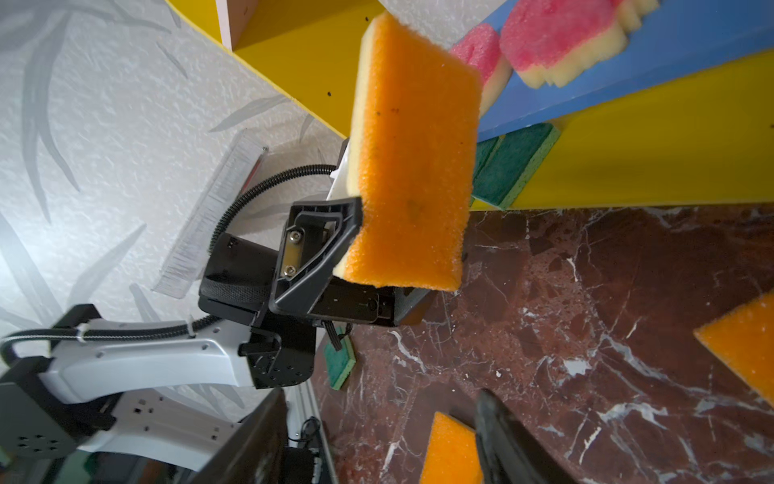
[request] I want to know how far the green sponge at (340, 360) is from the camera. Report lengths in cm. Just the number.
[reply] 56.1
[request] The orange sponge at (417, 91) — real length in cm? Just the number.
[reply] 11.3
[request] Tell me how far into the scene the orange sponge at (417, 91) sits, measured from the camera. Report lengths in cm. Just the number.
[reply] 13.1
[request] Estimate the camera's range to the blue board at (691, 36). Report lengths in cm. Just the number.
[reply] 14.3
